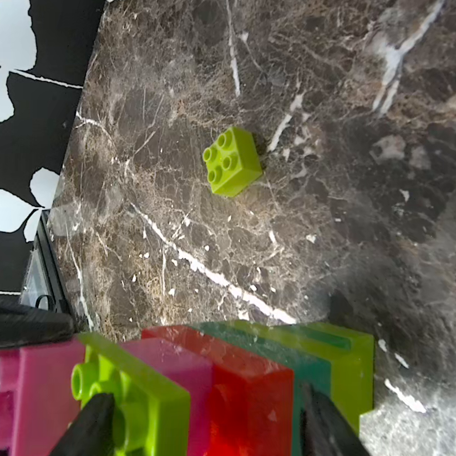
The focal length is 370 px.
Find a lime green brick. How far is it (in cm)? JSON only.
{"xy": [229, 157], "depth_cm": 23.7}
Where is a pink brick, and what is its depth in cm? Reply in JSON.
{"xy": [30, 409], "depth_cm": 11.5}
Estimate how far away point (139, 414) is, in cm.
9.0
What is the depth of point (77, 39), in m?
0.588
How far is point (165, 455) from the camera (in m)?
0.087
